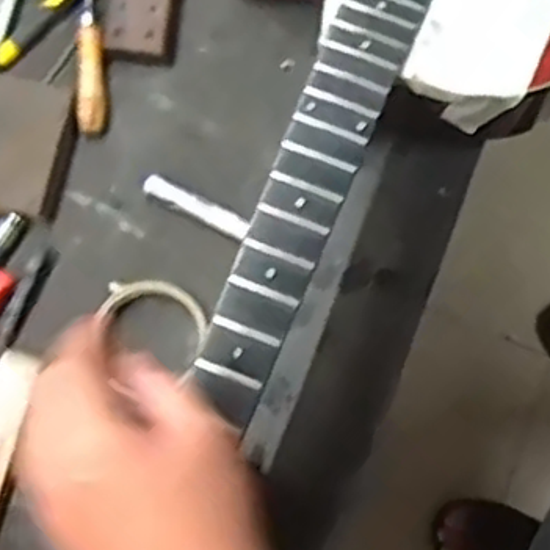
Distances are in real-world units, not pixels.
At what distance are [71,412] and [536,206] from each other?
1114 mm

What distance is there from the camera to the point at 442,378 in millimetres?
1441

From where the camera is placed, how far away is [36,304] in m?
0.728

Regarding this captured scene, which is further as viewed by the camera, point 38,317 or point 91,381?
point 38,317

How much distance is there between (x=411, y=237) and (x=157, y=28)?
0.255m

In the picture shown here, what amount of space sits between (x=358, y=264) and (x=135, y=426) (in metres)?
0.299

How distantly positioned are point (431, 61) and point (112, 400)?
12.57 inches

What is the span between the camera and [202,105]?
0.753 m

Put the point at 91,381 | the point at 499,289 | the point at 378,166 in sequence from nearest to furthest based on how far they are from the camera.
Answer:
the point at 91,381 → the point at 378,166 → the point at 499,289

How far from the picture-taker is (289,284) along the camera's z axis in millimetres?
601

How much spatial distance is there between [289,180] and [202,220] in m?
0.133

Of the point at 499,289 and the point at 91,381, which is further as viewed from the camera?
the point at 499,289

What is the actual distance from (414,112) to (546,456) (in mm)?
874

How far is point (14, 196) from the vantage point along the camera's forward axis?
2.416 feet

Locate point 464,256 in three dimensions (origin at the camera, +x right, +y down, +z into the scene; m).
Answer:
(0.285, -0.028, 1.411)

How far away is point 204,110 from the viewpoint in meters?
0.753

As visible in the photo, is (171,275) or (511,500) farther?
(511,500)

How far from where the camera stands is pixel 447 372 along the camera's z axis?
1.436 m

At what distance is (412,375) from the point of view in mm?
1440

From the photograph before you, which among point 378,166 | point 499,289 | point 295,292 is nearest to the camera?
point 295,292

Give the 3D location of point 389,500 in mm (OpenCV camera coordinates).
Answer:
(177, 349, 1465)

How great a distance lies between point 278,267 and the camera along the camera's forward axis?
604mm

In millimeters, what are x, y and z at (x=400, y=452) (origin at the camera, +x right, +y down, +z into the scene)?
(194, 273, 1457)
